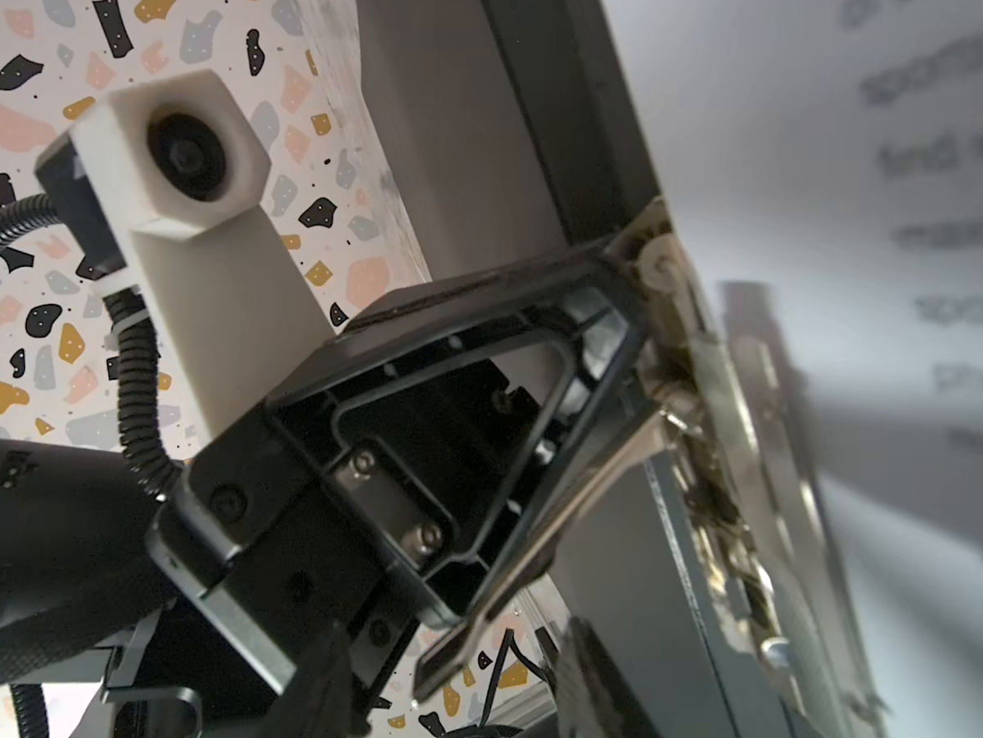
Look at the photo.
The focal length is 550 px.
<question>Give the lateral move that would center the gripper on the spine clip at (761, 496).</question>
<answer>right: 4.9 centimetres</answer>
